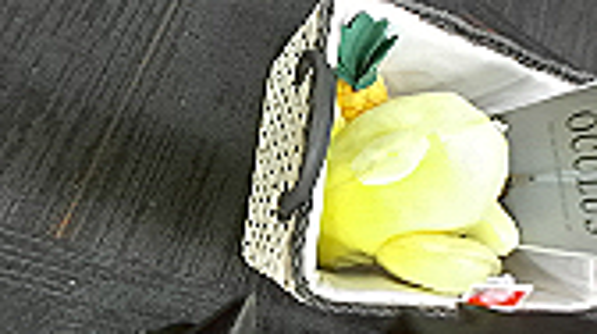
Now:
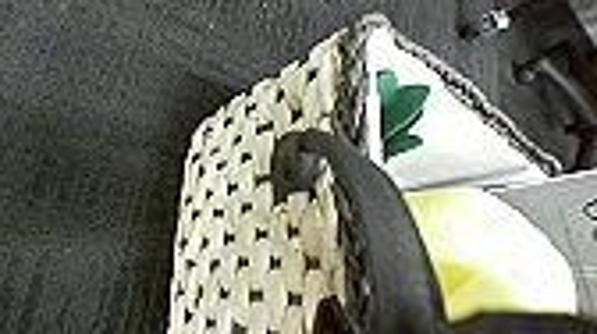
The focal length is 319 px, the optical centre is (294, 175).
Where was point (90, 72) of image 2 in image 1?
[260, 28]
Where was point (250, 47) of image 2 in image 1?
hidden
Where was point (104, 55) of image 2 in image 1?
[270, 17]
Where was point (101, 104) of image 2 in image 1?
[264, 51]
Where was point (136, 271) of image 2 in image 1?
hidden
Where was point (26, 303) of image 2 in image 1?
[204, 170]
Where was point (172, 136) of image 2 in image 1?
hidden
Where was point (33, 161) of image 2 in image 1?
[220, 82]
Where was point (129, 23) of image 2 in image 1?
out of view
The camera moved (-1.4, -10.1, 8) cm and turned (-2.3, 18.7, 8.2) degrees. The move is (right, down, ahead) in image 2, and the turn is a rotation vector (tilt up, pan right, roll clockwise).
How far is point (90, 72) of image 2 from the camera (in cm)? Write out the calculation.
Match in image 1: (260, 28)
Lens distortion: small
With the camera's turn undone = (260, 28) rotated by (2.3, -18.7, -8.2) degrees = (119, 10)
Parallax in y = 10 - 72 = -62 px
Pixels from centre = 10 - 175 = -165 px
Depth = (focal length * move down - pixels from centre * move ahead) / parallax = (319 * (-10.1) - (-165) * 8) / (-62) = (-3221.9 - (-1320)) / (-62) = -1901.9 / (-62) = 30.7 cm
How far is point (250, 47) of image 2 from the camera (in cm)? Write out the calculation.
Match in image 1: hidden, so can't triangulate
Depth by eye ~ 43.1 cm
